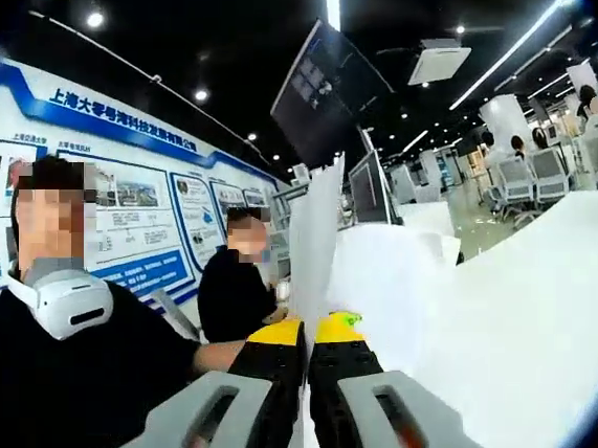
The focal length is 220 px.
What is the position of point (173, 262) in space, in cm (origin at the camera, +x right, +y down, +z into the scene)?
(-103.2, 31.7, 158.3)

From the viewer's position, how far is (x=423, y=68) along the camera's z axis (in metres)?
2.12

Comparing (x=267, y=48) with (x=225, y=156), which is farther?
(x=225, y=156)

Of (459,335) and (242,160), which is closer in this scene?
(459,335)

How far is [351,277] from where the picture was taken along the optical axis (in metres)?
0.29

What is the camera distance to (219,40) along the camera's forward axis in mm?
1518

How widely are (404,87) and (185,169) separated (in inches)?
145.24

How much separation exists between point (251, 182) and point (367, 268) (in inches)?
163.17

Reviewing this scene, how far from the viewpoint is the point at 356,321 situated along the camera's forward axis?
0.26 meters

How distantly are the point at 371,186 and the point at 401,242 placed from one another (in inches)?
20.03

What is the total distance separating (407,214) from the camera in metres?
1.90

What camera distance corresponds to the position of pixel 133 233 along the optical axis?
124.1 cm

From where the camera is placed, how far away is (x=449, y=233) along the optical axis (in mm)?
1651

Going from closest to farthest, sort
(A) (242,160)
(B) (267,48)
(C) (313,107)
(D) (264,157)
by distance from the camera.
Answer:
(C) (313,107) < (B) (267,48) < (A) (242,160) < (D) (264,157)

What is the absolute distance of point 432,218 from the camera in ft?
5.53

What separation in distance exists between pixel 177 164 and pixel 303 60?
1910 mm

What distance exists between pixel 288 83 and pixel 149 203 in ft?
4.71

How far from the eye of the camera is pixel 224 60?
1.84 m

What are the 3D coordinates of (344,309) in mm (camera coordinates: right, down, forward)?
(64, 122, 294)

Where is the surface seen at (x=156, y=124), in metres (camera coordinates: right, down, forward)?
(-1.488, -1.026, 1.766)

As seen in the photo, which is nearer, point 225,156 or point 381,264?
point 381,264

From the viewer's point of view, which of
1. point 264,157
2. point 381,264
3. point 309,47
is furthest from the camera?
point 264,157

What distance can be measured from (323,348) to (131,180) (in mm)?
1854
